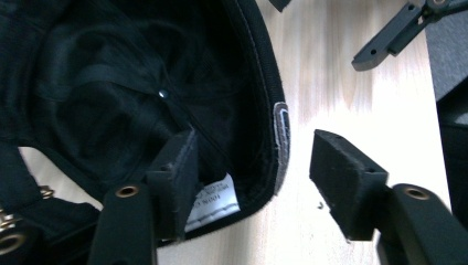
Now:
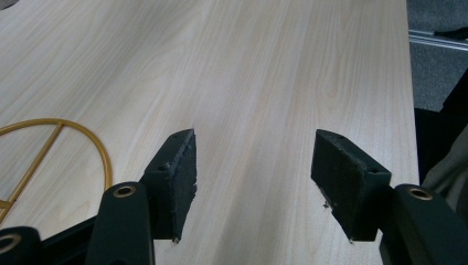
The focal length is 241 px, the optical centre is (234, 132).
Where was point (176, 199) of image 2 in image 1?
on the gripper
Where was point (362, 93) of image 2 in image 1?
hidden
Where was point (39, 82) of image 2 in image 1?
out of view
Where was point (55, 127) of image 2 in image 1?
out of view
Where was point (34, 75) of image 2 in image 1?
out of view
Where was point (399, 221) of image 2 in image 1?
on the gripper
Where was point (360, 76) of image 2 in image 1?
hidden
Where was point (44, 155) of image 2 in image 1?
out of view
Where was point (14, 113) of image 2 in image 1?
out of view
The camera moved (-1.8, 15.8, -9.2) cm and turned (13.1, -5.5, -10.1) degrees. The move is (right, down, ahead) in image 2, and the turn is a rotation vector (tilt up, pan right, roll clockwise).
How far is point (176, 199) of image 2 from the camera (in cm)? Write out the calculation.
Same point in image 1: it moves with the camera, so can't triangulate
Estimated depth ≈ 7.6 cm
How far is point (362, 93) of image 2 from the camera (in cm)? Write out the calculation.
Same point in image 1: hidden, so can't triangulate
Estimated depth ≈ 22.1 cm
